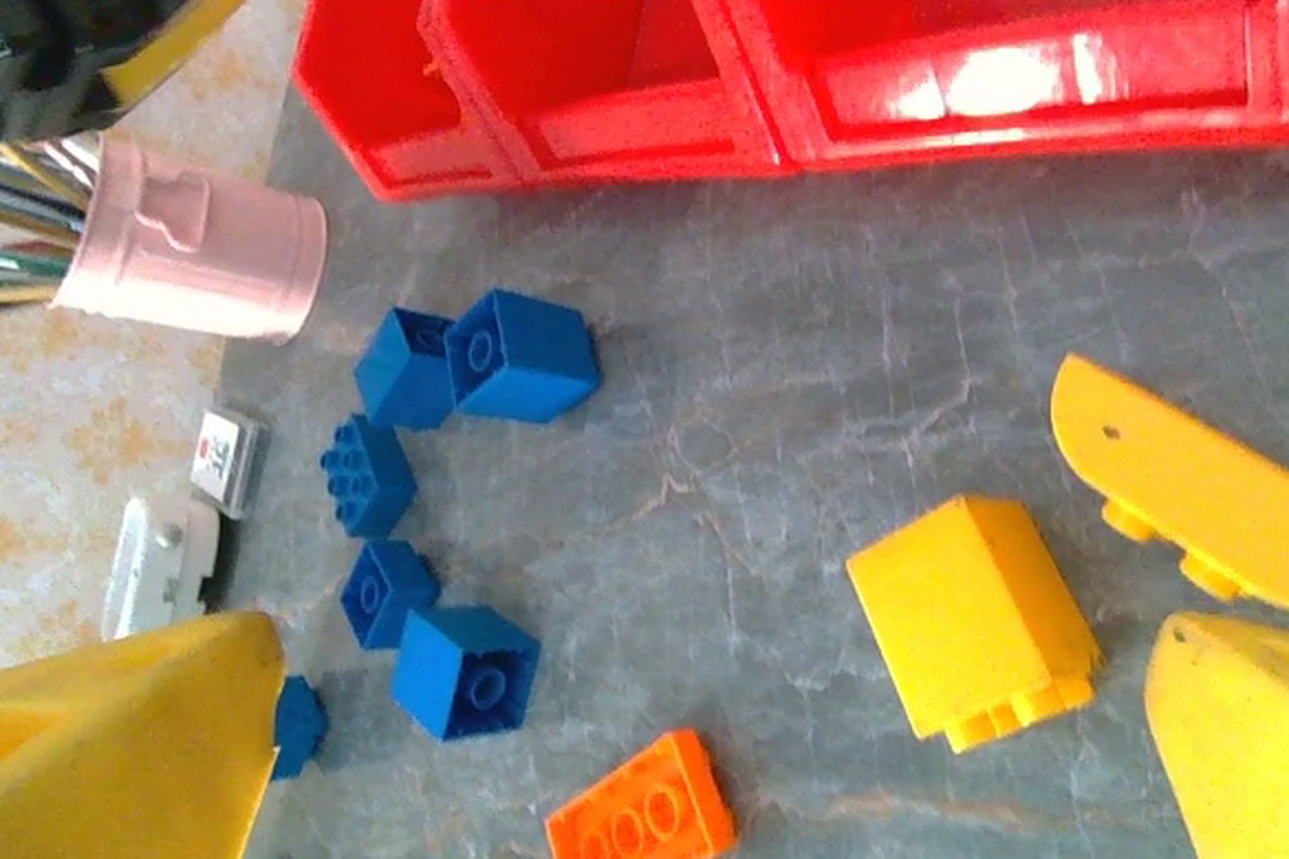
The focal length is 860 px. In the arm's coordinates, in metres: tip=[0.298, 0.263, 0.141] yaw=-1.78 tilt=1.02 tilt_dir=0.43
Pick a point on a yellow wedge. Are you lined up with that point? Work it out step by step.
Yellow wedge: at (970, 615)
Spot straight below the gripper: (1124, 627)
Offset right in the picture ≈ -0.018 m
Offset up in the picture ≈ 0.002 m
Picture right, in the arm's axes = (cos(yaw), sin(yaw)) = (cos(-1.78), sin(-1.78)) = (-0.208, -0.978)
Picture up, in the arm's axes = (-sin(yaw), cos(yaw)) = (0.978, -0.208)
Move = offset right * picture right + offset up * picture up = -0.018 * (-0.208, -0.978) + 0.002 * (0.978, -0.208) = (0.006, 0.017) m
Target = tip + move = (0.298, 0.263) + (0.006, 0.017) = (0.304, 0.280) m
Length of the move = sqrt(0.006^2 + 0.017^2) = 0.018 m
Lined up (within 0.02 m)? 0.018 < 0.02, so yes
